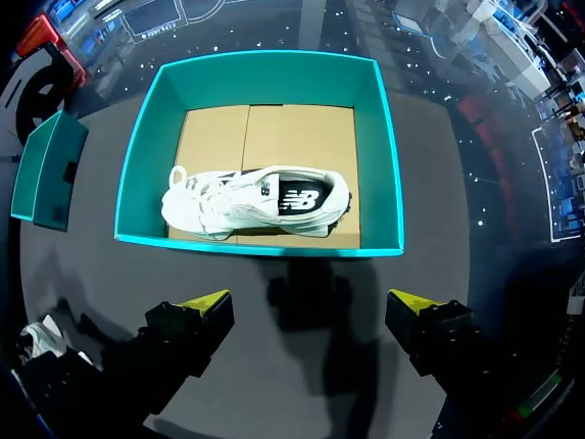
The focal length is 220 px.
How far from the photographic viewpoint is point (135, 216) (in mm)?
261

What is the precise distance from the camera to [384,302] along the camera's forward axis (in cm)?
34.8

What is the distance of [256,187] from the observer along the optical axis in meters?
0.264

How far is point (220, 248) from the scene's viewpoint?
0.219 metres

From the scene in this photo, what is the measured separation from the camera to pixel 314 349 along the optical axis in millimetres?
334

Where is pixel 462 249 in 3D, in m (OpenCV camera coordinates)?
(0.373, 0.068, 0.366)

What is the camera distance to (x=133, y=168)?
24.8 centimetres

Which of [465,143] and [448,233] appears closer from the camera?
[448,233]

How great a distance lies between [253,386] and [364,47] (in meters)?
0.859

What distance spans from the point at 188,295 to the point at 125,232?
16.7 cm

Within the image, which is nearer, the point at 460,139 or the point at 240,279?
the point at 240,279

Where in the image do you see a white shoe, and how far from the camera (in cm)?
(254, 201), 26.0 cm

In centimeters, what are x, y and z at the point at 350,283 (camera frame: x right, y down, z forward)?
(9.9, 11.0, 35.3)

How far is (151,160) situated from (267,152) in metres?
0.208

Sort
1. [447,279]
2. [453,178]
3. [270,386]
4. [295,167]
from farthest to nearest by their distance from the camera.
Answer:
[453,178], [447,279], [270,386], [295,167]

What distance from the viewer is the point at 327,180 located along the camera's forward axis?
27.3 centimetres

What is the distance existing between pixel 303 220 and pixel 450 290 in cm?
36.5

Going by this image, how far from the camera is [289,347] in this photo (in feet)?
1.095
